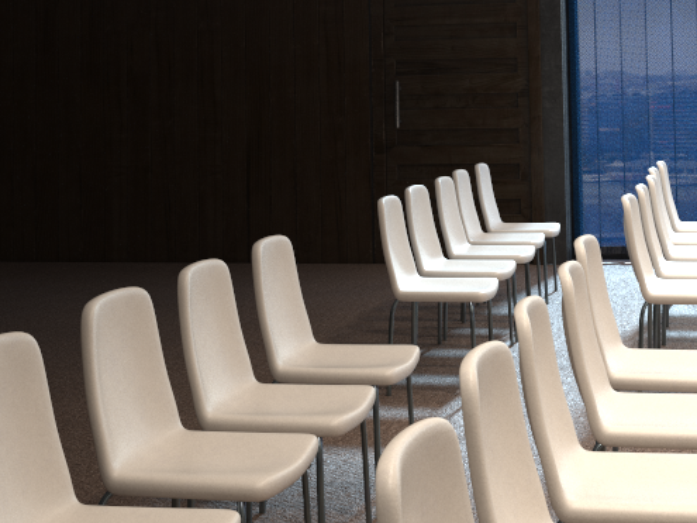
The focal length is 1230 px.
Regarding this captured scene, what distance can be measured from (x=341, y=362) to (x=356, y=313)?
11.4 feet

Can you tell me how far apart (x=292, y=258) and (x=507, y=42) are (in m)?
5.39

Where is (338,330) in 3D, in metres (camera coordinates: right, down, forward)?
(-0.05, 0.39, 7.59)

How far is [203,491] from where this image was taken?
329 centimetres

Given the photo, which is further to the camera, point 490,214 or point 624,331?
point 490,214

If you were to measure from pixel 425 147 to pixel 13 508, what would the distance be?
7296mm

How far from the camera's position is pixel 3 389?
3.02 m

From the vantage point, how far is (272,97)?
1032cm

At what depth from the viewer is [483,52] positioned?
32.1ft

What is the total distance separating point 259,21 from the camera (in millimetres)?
10268

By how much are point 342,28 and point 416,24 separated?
0.61m

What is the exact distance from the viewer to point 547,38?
960 cm

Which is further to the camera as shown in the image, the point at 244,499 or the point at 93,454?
the point at 93,454

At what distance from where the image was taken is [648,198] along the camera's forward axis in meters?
6.48

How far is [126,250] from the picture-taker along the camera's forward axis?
429 inches

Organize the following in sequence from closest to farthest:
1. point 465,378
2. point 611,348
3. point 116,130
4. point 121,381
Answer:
1. point 465,378
2. point 121,381
3. point 611,348
4. point 116,130

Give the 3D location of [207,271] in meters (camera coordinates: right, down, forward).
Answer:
(-0.45, 0.02, 4.11)

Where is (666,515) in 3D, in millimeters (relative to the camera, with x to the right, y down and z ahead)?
(722, 567, 2893)

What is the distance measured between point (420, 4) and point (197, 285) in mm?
6314

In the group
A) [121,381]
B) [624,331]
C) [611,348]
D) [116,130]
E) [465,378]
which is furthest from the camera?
[116,130]

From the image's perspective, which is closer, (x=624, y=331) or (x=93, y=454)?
(x=93, y=454)

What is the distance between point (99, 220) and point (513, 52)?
3.83 metres

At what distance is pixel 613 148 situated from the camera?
9.78 meters
